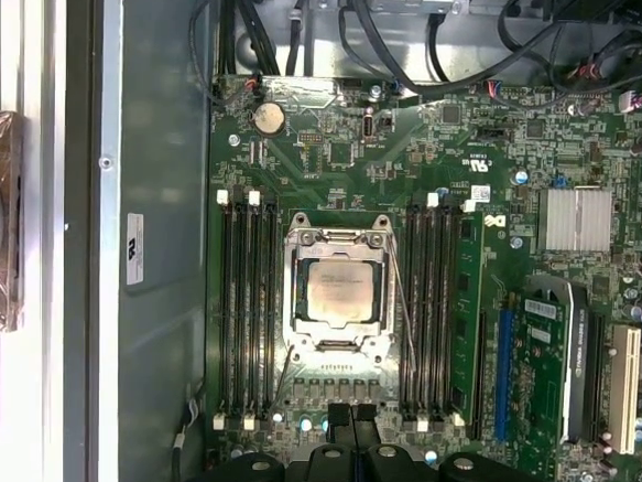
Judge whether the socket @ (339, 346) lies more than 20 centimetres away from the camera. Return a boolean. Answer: True
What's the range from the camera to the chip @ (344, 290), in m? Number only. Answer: 0.290
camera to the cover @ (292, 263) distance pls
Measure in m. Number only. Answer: 0.295
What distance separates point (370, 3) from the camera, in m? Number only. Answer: 0.223
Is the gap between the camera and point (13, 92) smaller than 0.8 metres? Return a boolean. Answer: True
